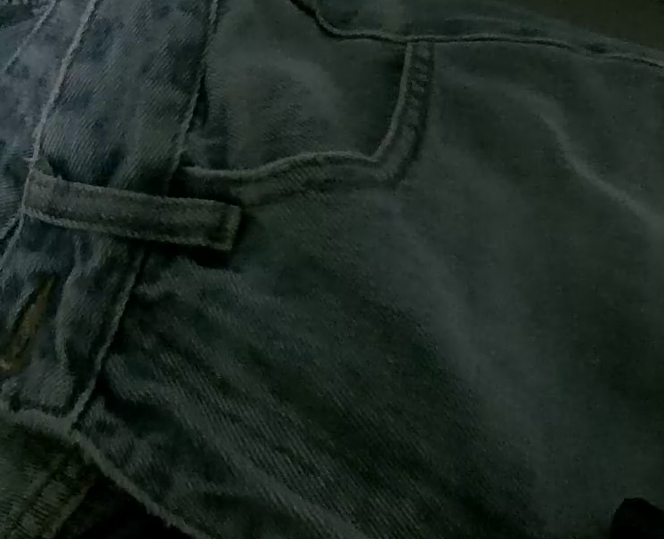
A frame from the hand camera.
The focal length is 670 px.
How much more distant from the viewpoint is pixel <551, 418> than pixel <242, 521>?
approximately 23 millimeters
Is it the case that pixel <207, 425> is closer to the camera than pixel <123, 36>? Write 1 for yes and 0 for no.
1
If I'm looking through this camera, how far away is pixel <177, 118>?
approximately 166 millimeters
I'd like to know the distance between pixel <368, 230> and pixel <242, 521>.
approximately 75 millimeters
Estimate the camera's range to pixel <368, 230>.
approximately 164 millimeters
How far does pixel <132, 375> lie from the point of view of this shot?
approximately 146 millimeters
